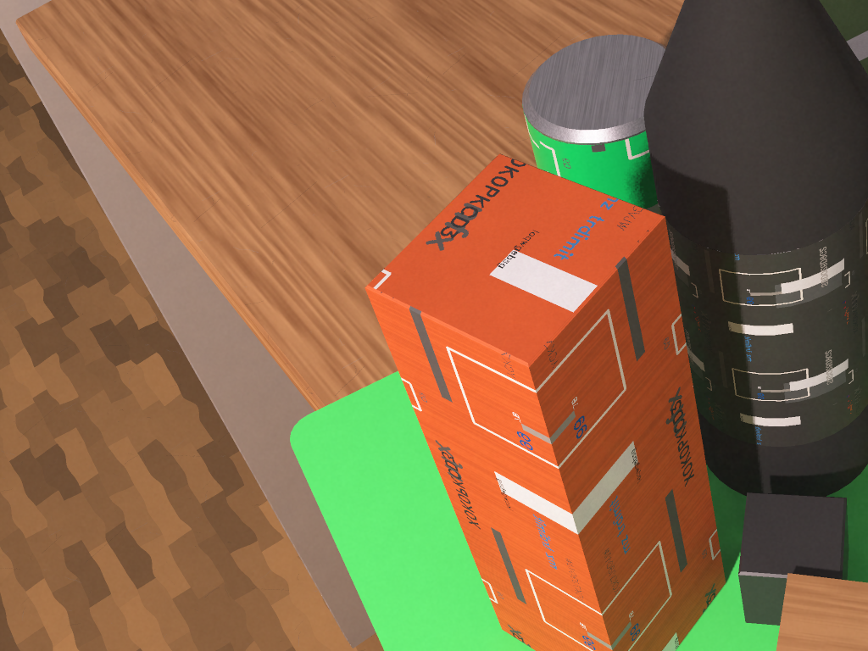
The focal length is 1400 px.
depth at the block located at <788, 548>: 20.8 inches
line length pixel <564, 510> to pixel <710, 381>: 5.0 inches
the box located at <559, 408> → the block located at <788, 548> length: 6.4 inches
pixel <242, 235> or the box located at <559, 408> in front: the box located at <559, 408>
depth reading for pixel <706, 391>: 21.9 inches
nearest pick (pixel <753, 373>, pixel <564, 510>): pixel <564, 510>
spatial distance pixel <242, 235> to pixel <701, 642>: 14.3 inches
